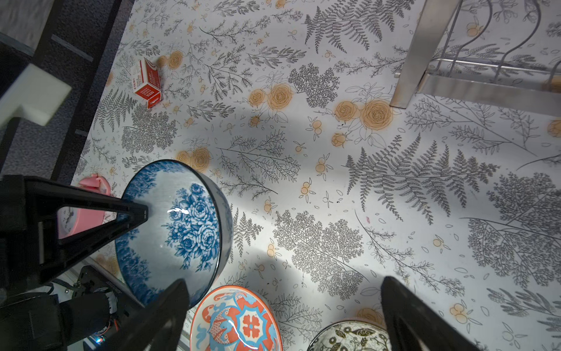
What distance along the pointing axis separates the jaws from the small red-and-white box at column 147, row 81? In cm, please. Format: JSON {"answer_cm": 35.2}
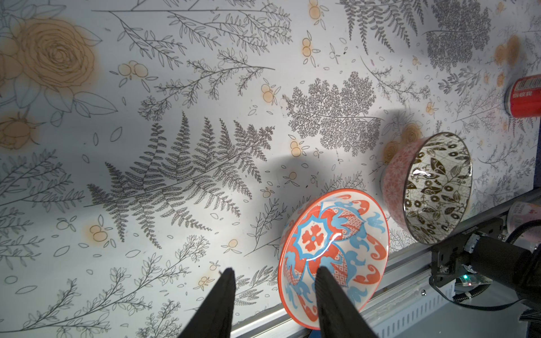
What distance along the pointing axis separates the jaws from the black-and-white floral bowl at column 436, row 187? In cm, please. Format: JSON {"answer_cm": 15.2}
